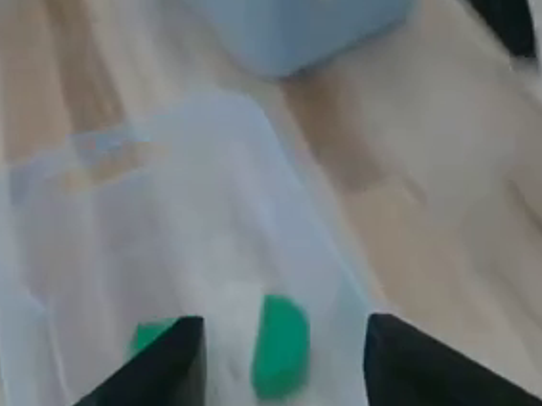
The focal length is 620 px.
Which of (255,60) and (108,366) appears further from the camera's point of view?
(255,60)

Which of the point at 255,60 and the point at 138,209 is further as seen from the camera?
the point at 255,60

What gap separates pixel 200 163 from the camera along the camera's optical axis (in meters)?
0.359

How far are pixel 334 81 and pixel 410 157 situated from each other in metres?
0.075

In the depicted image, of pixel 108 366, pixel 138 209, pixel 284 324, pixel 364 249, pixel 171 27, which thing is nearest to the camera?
pixel 284 324

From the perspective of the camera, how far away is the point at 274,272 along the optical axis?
31.0 centimetres

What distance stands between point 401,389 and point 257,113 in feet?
0.999

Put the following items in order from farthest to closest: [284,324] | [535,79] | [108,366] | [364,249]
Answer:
[535,79], [364,249], [108,366], [284,324]

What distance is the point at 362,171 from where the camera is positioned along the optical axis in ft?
1.130

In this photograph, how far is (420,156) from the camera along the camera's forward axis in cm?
34.7

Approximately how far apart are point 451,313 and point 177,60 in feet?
0.792

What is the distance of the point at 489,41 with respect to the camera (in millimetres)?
397

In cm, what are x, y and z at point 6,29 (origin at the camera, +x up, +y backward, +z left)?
(12.9, -45.3, 19.7)

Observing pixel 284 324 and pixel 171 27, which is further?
pixel 171 27

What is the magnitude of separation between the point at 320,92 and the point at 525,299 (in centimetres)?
16.9

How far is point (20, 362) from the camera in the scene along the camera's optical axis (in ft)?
0.955

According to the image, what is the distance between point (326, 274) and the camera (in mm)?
308

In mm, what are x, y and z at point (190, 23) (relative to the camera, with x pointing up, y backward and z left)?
(125, -437, 57)

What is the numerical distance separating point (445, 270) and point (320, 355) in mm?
74

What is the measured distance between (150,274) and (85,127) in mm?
122

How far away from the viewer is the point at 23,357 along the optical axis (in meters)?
0.293

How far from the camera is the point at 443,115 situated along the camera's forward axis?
0.364 meters

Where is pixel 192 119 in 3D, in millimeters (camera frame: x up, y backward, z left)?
(51, -381, 49)
